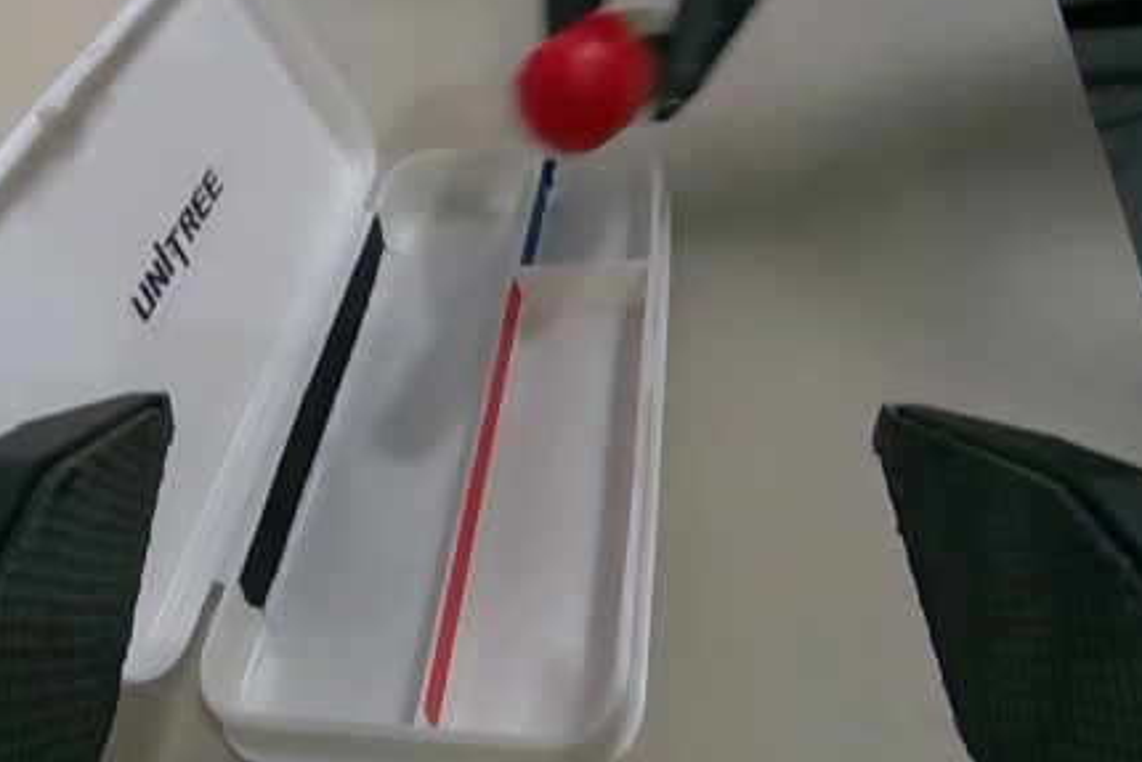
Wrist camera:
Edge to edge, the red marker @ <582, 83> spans 3cm.
